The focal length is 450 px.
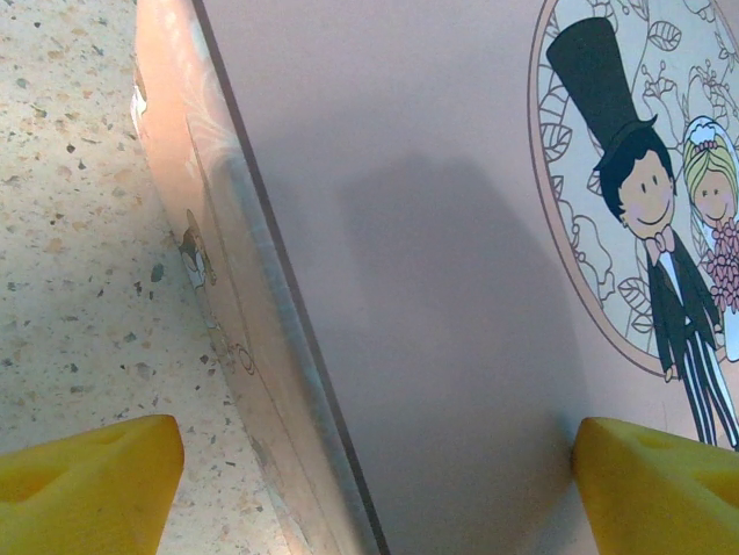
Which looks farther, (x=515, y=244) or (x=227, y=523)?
(x=227, y=523)

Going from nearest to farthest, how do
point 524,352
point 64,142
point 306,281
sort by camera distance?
1. point 306,281
2. point 524,352
3. point 64,142

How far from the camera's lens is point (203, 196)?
8.5cm

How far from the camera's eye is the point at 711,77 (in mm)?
134

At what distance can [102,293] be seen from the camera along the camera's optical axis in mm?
127

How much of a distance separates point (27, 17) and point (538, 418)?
0.544ft

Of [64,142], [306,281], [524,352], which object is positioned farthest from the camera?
[64,142]

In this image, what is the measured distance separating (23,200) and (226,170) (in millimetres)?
91

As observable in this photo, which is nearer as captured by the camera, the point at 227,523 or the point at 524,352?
the point at 524,352

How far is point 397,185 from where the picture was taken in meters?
0.08

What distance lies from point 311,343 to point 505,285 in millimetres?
40

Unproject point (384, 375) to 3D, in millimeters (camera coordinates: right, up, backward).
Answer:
(2, -15, -71)

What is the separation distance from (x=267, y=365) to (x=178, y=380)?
0.07 metres

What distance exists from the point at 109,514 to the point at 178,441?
0.02 metres

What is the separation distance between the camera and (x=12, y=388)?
0.12 m

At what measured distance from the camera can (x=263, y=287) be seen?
6.8 cm

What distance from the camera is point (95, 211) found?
0.13m

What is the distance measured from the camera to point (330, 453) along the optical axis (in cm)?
6.7

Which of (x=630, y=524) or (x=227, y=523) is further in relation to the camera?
(x=227, y=523)

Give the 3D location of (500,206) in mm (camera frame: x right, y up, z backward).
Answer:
(25, 14, -87)

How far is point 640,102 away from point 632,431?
0.08 metres

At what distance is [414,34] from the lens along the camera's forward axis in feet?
0.26

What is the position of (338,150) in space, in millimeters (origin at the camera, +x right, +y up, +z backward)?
(-5, 20, -71)
